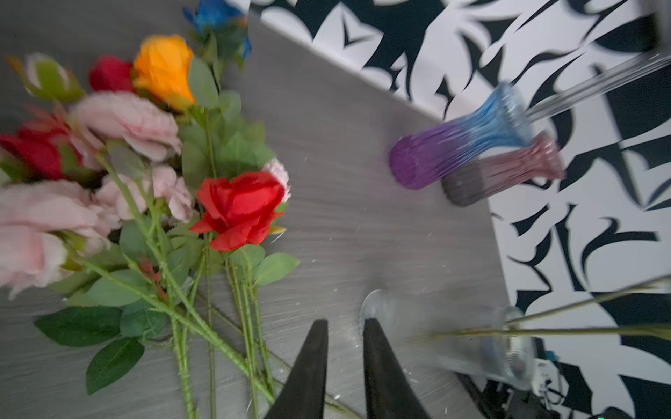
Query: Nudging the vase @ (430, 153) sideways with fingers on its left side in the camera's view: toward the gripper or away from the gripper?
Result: away from the gripper
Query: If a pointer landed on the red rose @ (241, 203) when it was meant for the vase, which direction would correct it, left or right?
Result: right
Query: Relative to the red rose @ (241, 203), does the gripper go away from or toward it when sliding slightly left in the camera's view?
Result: toward
